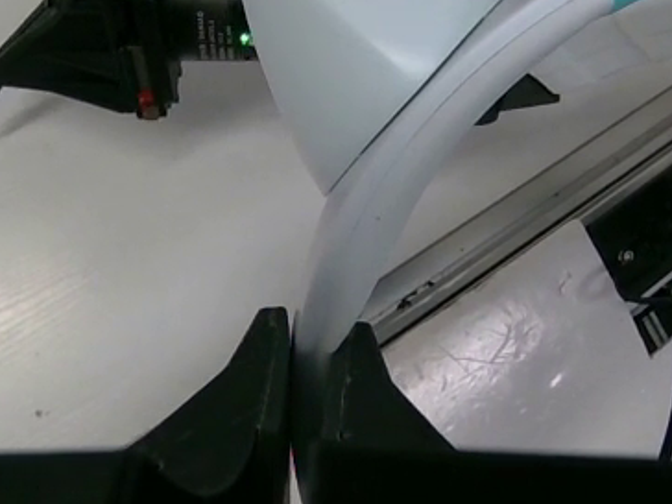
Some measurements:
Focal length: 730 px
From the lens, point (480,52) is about 10.8 centimetres away.
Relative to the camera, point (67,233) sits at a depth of 45.5 centimetres.
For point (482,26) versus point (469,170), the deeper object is point (469,170).
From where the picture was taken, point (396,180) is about 11.4 centimetres away.
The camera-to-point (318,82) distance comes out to 12.0 centimetres.
